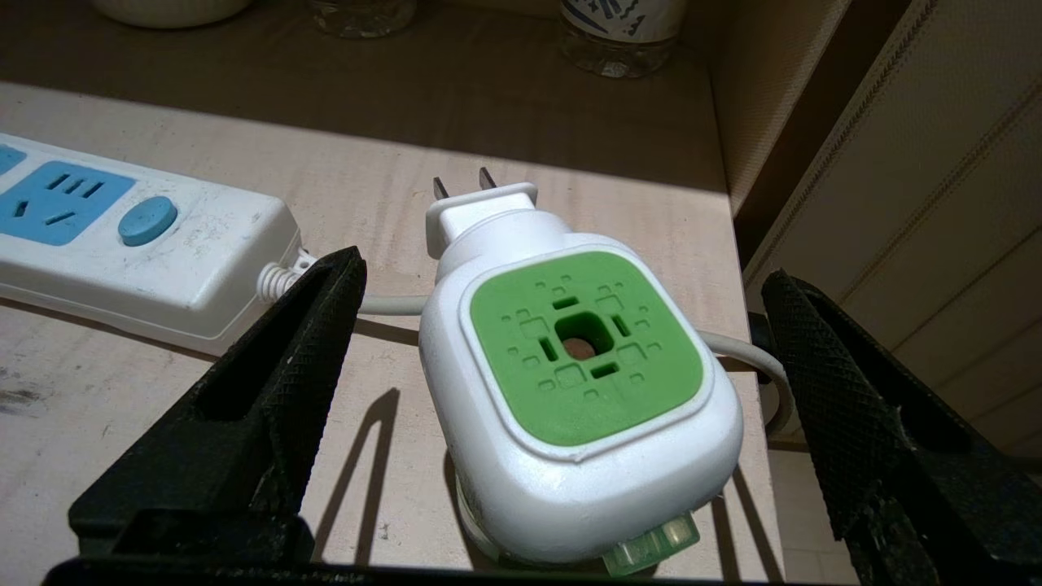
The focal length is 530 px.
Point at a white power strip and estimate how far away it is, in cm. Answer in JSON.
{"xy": [150, 251], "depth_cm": 16.2}
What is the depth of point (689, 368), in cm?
8.9
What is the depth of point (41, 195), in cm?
17.3
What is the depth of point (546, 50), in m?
0.317
